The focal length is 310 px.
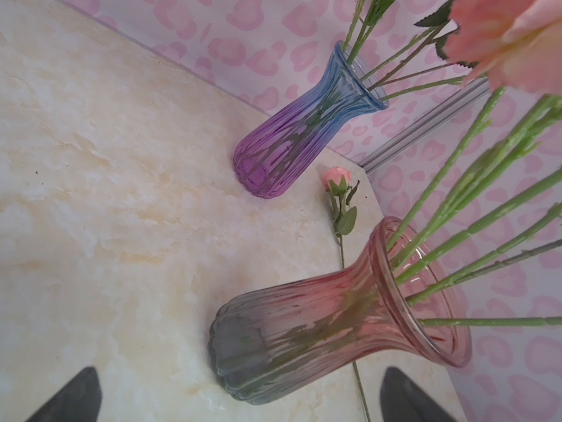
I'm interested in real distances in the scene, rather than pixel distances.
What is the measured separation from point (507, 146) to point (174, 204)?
0.325 m

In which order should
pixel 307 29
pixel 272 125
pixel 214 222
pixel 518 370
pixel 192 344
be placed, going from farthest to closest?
pixel 518 370
pixel 307 29
pixel 272 125
pixel 214 222
pixel 192 344

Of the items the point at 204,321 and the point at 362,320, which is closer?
the point at 362,320

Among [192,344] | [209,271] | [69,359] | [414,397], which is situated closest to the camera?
[414,397]

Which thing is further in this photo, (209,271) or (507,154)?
(209,271)

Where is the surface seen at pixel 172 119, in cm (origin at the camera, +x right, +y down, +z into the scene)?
(-16.6, -12.8, 44.3)

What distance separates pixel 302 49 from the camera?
60.6 cm

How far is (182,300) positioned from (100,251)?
3.82 inches

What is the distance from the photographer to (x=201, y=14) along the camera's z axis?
1.634ft

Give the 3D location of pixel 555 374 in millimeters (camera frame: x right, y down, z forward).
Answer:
(491, 277, 640)

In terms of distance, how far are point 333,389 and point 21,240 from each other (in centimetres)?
40.2

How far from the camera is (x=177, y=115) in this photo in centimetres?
45.8

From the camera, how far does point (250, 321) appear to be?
29.3 centimetres

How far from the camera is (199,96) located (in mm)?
521

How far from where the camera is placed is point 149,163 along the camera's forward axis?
37.6cm

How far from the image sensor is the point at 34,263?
0.775 feet

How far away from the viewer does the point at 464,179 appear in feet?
0.536

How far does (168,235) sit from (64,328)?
0.455ft

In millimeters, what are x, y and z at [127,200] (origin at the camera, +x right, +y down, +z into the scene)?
(-176, -11, 329)

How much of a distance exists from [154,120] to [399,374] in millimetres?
423

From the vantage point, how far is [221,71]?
1.932 ft

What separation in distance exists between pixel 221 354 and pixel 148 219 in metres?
0.160

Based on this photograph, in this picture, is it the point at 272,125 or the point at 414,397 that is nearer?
the point at 414,397
